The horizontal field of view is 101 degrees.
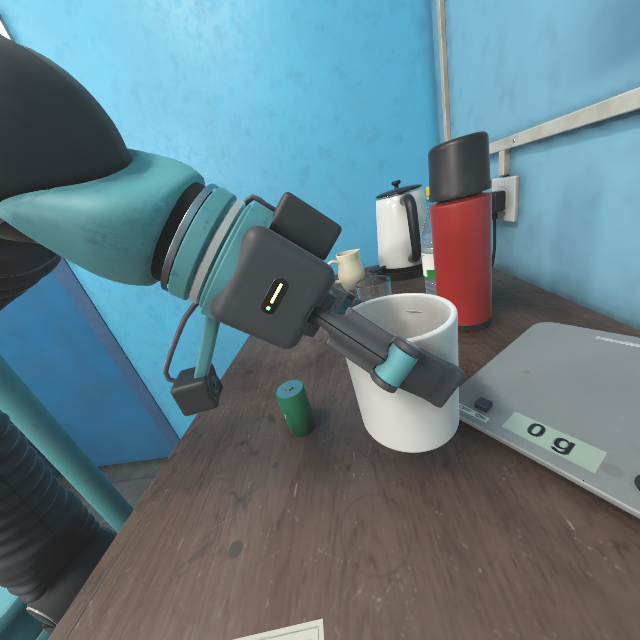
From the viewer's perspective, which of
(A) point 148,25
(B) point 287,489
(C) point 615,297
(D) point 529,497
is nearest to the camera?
(D) point 529,497

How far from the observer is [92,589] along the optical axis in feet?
0.711

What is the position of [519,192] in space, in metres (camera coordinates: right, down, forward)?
(0.380, -0.243, 0.499)

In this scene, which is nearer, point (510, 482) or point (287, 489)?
point (510, 482)

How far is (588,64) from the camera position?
0.327 metres

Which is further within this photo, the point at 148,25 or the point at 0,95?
the point at 148,25

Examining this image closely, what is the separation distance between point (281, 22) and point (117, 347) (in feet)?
4.369

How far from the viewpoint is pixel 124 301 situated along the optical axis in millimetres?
1101

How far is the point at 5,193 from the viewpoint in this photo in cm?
9.7

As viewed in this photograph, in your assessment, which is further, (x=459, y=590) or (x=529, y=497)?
(x=529, y=497)

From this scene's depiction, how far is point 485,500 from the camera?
202mm

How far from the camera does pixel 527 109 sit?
438 mm

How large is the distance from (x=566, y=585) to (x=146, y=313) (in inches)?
52.03

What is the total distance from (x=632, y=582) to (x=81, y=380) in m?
1.808

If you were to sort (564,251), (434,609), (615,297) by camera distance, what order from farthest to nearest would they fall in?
1. (564,251)
2. (615,297)
3. (434,609)

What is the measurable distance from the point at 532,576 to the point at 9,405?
79.4cm

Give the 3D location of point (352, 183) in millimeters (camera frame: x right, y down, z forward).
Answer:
(107, -451, 865)

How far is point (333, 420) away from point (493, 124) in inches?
25.81

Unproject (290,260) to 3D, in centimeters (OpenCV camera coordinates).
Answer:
(-1.4, -2.8, 12.2)

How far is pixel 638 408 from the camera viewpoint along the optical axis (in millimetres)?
217

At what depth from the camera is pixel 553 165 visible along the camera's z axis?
410 millimetres

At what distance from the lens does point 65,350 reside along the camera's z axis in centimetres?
124.3

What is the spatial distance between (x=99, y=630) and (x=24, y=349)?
165.1cm
